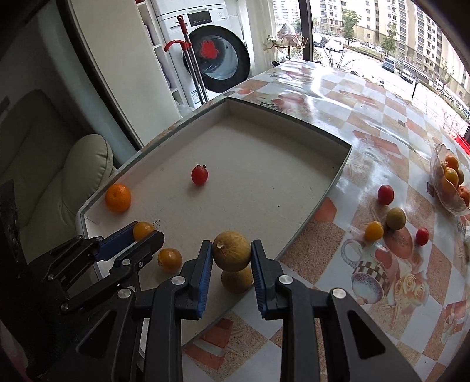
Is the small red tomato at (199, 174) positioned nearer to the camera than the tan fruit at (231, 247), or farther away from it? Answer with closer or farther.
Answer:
farther
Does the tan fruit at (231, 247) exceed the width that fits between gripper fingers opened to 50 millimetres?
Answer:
No
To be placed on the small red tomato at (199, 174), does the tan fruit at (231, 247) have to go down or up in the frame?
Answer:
up
